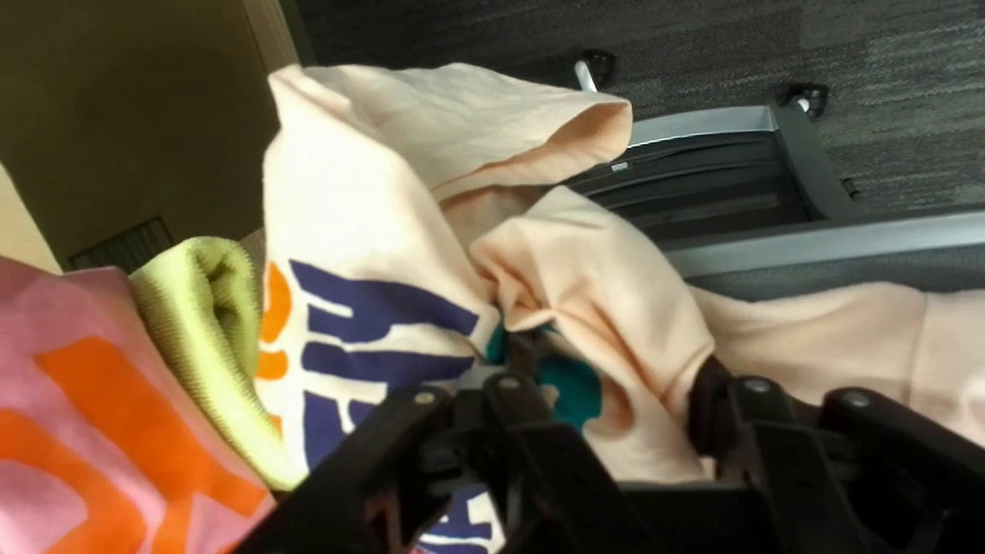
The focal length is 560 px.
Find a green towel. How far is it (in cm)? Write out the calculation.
Location: (201, 323)
Endpoints: (182, 241), (237, 451)
Apparent span = sqrt((237 - 182)^2 + (451 - 241)^2) = 217 px
True span ≈ 8.0 cm
Depth = focal length * true span / apparent span = 560 * 8.0 / 217 = 20.6 cm
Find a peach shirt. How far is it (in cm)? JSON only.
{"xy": [600, 255], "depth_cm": 14.4}
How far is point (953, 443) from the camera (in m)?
0.10
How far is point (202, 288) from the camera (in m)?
0.20
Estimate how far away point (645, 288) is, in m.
0.14
